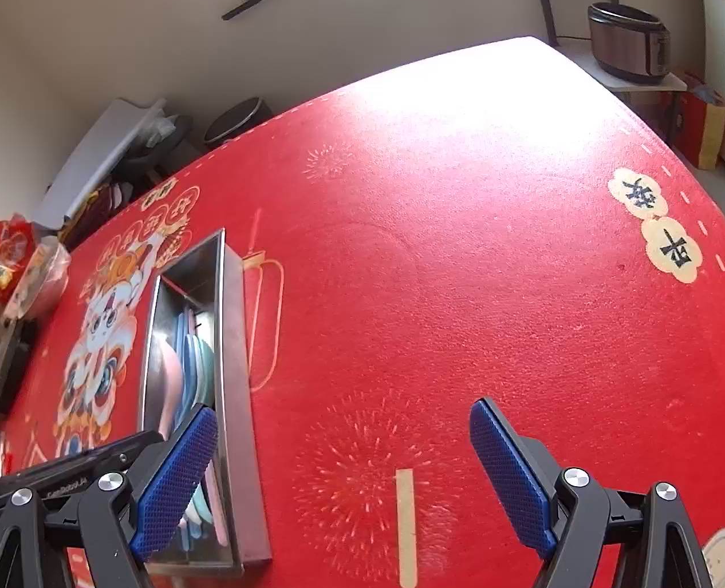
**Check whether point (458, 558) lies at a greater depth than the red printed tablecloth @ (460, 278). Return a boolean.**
false

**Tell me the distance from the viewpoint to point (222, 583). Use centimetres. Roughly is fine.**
17 cm

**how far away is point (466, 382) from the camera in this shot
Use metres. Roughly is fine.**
0.19 m

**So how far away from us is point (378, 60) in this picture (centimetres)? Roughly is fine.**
103 cm

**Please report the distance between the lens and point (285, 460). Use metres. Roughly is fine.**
0.21 m

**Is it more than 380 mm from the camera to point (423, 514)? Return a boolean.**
false

